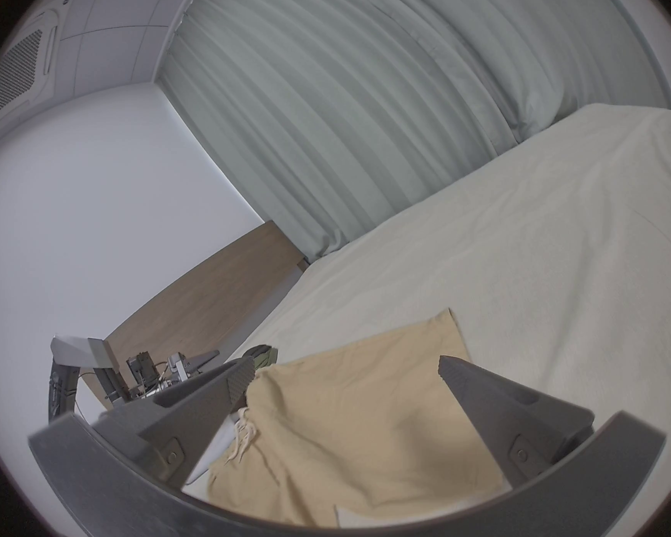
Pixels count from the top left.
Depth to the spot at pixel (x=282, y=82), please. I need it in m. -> Looks like 0.858 metres.
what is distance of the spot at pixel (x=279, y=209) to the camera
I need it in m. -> The depth is 1.335 metres.
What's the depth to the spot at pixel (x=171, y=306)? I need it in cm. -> Maybe 84.5 centimetres.
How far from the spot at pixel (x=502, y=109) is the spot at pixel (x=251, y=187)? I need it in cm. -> Looks like 153.5 centimetres.
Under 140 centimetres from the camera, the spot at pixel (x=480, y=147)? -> Yes.
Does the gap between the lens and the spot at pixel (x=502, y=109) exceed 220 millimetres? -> Yes.
